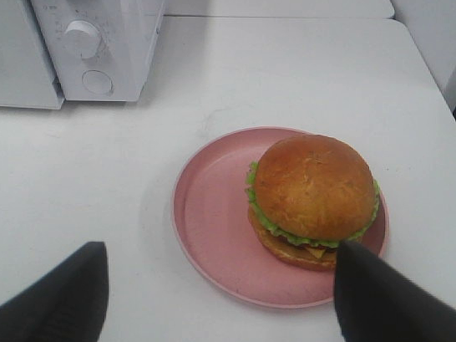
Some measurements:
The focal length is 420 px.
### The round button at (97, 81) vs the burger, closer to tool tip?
the burger

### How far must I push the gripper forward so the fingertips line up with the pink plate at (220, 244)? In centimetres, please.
24.5 centimetres

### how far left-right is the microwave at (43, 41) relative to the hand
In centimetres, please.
left 19.4 centimetres

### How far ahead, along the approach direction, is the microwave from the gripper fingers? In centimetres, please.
39.5 centimetres

